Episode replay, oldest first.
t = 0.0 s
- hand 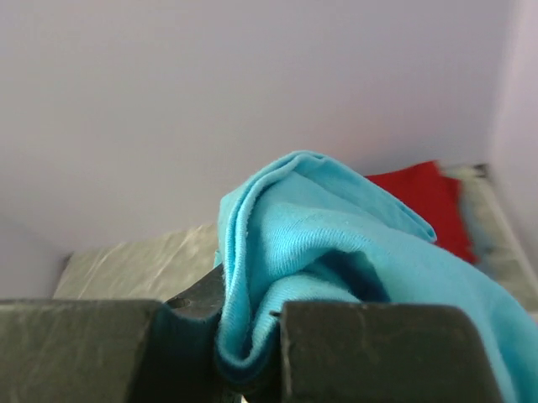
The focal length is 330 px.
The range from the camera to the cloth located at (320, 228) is 9 cm.
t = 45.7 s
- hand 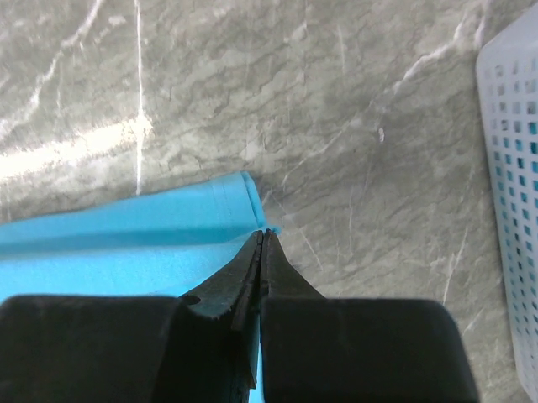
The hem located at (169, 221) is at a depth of 21 cm.
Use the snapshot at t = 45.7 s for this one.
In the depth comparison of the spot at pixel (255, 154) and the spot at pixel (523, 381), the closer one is the spot at pixel (255, 154).
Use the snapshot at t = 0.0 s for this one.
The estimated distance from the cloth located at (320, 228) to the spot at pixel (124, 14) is 52 cm.
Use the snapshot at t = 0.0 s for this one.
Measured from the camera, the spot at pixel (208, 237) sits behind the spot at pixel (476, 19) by 37 cm.
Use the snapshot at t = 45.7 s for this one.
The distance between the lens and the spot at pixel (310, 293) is 8 cm.
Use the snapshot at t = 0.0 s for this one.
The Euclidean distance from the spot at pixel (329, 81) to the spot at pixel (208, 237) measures 49 cm.
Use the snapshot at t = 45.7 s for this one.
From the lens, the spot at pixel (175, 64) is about 20 cm away.
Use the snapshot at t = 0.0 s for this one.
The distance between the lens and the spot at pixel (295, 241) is 9 cm.
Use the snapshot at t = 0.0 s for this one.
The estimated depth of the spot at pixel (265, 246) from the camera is 9 cm.
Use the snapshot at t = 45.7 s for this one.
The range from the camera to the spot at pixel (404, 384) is 3 cm.
